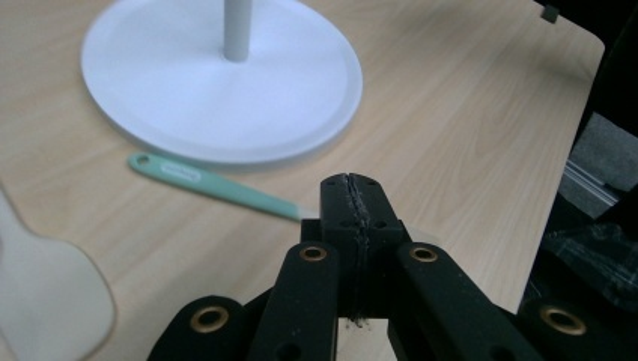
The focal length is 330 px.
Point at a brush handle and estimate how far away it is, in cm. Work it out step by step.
Pixel: (191, 178)
Endpoints: (128, 159), (298, 210)
Span in the image = √((298 − 128)² + (210 − 159)²) = 177 px
True span ≈ 10.7 cm
Distance from the camera = focal length × true span / span in the image = 330 × 10.7 / 177 = 19.9 cm
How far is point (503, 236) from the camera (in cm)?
23.7
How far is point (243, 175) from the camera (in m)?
0.214
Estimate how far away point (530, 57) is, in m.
0.381
